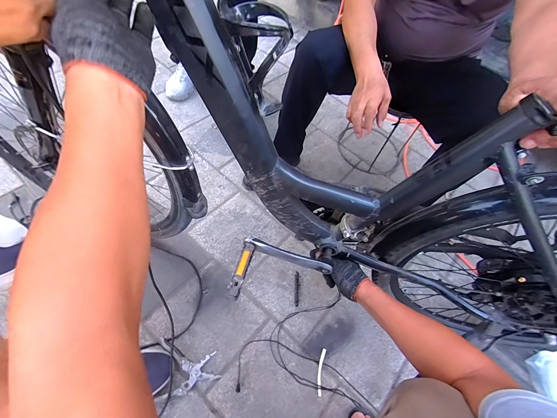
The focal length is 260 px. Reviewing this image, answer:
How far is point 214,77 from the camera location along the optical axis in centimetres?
34.9

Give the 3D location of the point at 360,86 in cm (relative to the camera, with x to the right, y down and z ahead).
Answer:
(19.1, -28.6, 61.7)

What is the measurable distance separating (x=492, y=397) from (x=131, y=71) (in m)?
0.57

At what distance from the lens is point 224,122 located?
0.41 metres

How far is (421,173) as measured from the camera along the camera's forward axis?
0.40 metres

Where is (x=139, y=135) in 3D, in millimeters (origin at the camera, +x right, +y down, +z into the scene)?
(-147, -78, 278)

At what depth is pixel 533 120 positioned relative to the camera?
0.958 feet

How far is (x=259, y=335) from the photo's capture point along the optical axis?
0.73m

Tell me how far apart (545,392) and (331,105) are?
49.72 inches

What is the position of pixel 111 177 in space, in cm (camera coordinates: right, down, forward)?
(-15.0, -2.8, 23.6)

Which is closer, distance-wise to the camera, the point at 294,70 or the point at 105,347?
the point at 105,347

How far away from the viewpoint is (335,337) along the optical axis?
29.83 inches

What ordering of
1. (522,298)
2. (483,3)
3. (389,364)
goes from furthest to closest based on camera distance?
(389,364), (483,3), (522,298)

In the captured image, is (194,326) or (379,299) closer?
(379,299)

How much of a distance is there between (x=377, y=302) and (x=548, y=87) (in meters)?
0.42

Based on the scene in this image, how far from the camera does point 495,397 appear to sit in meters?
0.33

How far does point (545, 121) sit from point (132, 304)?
1.497ft

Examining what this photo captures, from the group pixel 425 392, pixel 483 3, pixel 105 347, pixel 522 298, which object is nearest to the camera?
pixel 105 347

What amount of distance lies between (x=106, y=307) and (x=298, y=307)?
660 millimetres

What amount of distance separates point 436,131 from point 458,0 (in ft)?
0.98

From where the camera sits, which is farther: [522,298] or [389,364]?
[389,364]

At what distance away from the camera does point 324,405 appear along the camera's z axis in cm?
67.4

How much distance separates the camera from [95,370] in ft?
0.56
